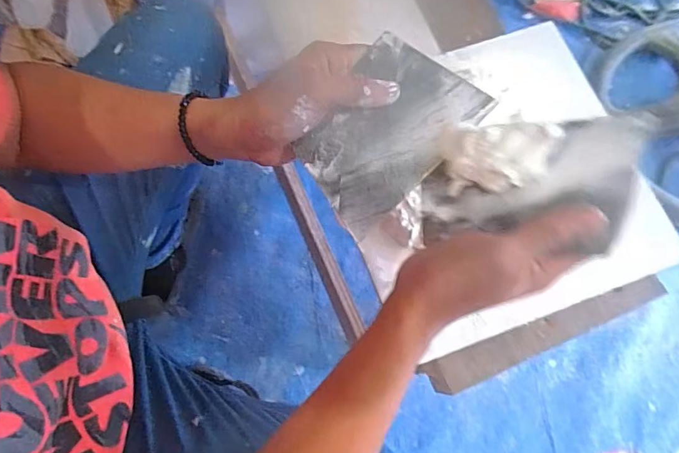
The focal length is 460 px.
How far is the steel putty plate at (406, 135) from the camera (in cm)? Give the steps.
Opposite edges: (471, 83), (340, 221)
Actual span ≈ 14.7 cm
Span in the image = √((471 - 340)² + (221 - 83)²) = 190 px
Distance = focal length · actual span / span in the image = 460 · 14.7 / 190 = 35.6 cm
